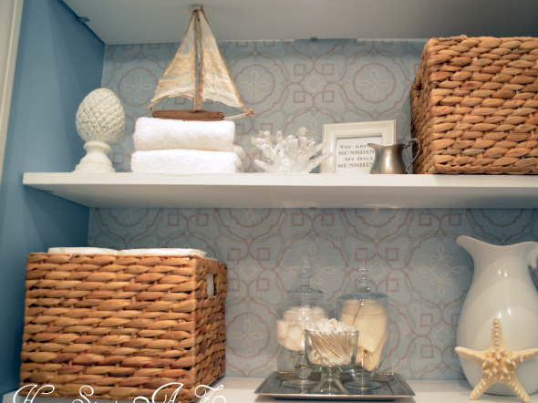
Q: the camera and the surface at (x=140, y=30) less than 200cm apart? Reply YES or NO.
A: YES
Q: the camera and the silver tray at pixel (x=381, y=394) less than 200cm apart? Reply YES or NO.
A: YES
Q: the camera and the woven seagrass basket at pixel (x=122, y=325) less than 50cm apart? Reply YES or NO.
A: NO
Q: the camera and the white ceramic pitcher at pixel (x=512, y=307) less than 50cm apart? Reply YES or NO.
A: NO
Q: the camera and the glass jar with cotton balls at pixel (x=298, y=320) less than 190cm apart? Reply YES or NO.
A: YES
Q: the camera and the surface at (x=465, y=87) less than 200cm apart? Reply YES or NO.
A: YES
